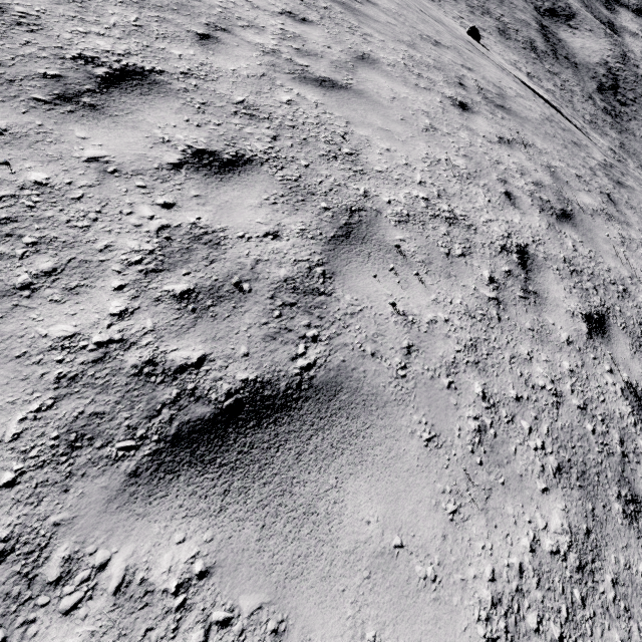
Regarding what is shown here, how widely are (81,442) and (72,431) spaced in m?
0.06

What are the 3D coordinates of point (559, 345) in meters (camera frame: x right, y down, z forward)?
(2.20, 0.23, 2.96)

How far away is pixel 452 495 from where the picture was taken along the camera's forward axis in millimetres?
1763

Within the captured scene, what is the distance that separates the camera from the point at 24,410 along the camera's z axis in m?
1.29

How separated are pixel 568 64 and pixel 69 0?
74.1m

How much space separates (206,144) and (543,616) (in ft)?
11.9

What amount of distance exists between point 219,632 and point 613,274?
5783 millimetres

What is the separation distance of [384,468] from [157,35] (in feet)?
13.6

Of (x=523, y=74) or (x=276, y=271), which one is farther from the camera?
(x=523, y=74)

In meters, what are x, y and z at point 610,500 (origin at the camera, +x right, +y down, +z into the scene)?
(2.01, 1.25, 2.23)

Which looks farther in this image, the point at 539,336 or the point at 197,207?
the point at 539,336

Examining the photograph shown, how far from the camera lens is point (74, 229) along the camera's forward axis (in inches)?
69.6

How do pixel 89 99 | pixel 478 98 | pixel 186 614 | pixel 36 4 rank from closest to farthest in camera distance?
pixel 186 614 → pixel 89 99 → pixel 36 4 → pixel 478 98

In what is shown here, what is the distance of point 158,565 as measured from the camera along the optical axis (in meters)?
1.20

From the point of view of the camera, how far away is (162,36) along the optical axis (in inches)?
119

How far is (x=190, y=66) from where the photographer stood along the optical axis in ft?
9.62

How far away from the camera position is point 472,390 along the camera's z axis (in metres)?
2.22

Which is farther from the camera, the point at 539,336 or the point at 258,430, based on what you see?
the point at 539,336

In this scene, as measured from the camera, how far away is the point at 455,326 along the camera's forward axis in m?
2.50

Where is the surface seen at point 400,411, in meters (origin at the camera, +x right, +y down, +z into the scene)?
(0.47, 0.54, 1.90)

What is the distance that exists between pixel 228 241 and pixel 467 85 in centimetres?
781

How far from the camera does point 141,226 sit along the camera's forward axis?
193 centimetres

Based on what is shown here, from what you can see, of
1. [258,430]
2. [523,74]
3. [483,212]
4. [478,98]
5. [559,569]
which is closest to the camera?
[258,430]
